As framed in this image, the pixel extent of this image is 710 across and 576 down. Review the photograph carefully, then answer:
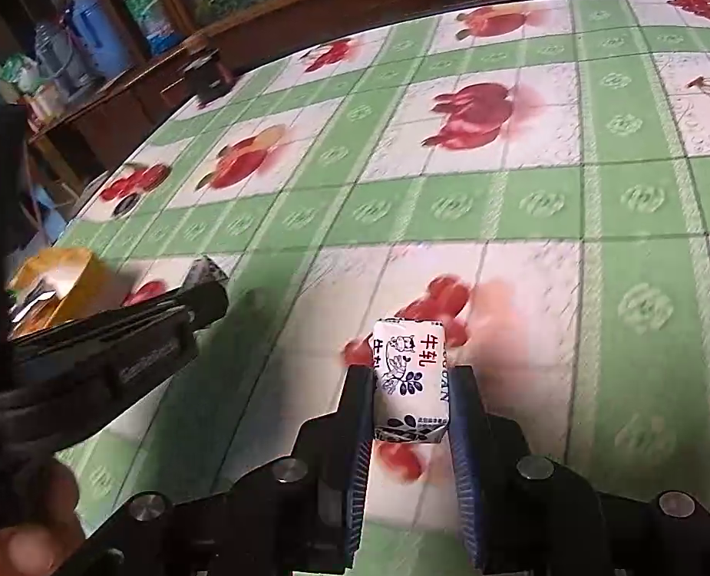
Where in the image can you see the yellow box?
(63, 286)

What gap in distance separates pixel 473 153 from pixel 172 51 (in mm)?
1400

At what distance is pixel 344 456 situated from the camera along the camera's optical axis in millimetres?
81

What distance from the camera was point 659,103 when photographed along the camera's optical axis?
235mm

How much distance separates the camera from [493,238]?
22.1 cm

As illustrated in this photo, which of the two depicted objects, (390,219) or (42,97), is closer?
(390,219)

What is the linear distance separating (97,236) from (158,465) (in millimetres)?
313

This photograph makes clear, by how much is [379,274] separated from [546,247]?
83 millimetres

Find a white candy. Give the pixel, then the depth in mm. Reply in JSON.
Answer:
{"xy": [410, 382], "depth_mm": 118}

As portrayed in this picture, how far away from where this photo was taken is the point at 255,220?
0.320m

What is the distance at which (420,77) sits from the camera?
0.373 meters

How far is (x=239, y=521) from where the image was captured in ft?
0.213

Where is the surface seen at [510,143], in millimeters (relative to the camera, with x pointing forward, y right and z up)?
(266, 94, 88)

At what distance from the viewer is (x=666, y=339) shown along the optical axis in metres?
0.151

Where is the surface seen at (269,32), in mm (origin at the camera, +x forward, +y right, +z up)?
(1200, -263, 723)

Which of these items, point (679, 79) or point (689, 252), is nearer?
point (689, 252)

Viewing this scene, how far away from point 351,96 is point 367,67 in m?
0.062

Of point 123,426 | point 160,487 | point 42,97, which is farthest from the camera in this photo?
point 42,97

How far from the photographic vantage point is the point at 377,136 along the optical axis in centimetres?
33.2
